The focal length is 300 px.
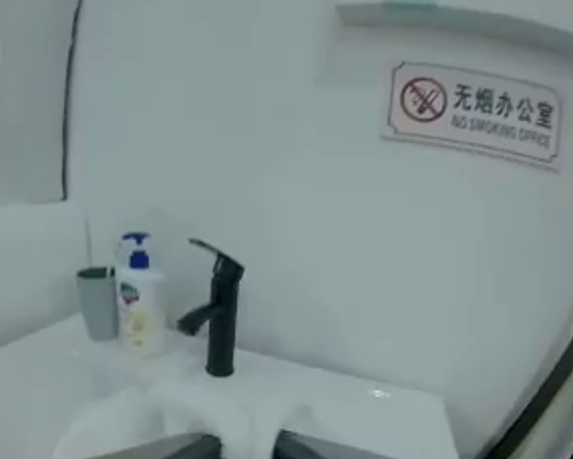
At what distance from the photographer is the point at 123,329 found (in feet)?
1.462

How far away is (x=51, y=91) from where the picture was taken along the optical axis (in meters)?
0.555

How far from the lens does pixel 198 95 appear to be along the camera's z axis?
51.2cm

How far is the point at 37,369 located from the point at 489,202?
0.717 meters

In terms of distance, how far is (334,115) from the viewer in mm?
453

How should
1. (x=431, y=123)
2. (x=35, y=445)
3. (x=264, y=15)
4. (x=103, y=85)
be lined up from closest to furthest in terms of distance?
(x=35, y=445), (x=431, y=123), (x=264, y=15), (x=103, y=85)

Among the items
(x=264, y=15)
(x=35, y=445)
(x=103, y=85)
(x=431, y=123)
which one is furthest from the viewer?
(x=103, y=85)

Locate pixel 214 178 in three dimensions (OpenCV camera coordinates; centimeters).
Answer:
(-12.4, -9.1, 51.7)

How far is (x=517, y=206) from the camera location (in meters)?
0.387

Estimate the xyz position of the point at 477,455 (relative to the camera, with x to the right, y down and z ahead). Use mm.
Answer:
(355, 383, 408)

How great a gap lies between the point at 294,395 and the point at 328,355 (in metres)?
0.105

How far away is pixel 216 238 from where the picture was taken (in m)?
0.524

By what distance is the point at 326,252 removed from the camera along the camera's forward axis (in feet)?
1.549

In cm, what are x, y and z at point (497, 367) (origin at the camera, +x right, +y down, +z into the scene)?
(33.9, 20.3, 40.3)

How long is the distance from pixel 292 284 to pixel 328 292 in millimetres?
61

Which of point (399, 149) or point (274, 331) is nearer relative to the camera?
point (399, 149)

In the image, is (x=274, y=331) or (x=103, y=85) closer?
(x=274, y=331)

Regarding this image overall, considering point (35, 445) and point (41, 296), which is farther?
point (41, 296)

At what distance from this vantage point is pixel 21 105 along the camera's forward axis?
0.494m

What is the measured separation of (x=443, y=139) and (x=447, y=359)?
1.073 ft

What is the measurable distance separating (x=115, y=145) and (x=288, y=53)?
1.269ft

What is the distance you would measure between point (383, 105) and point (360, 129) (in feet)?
0.156

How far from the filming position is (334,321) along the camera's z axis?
475 mm
